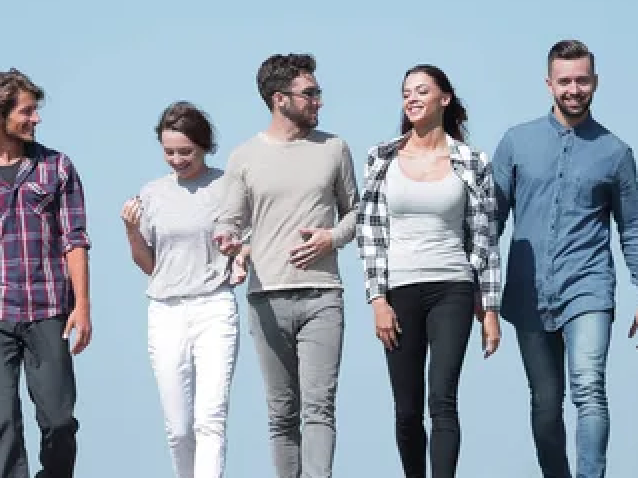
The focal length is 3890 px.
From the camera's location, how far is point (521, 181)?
65.3 ft

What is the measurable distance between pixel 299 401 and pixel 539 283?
4.49 feet

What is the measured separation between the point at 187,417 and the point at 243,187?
138 centimetres

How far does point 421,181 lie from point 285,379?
1255 mm

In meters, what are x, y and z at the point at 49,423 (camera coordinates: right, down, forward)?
(-1.31, 0.89, 18.87)

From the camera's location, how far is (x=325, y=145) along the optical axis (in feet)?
64.4

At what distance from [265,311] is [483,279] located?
3.84 feet

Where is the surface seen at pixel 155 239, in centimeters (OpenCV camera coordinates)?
(-87, 0, 2062)

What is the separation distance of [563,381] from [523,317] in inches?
15.1

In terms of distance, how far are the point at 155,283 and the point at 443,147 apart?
1.92 meters

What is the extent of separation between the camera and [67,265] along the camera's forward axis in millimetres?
19153

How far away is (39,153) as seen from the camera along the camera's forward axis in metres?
19.5

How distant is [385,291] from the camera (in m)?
19.1

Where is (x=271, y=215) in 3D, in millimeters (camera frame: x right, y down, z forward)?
(-240, -120, 19437)

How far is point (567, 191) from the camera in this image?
19.5 meters

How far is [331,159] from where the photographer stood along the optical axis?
19.5 m

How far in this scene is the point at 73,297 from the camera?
19170 millimetres

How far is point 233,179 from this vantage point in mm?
19670
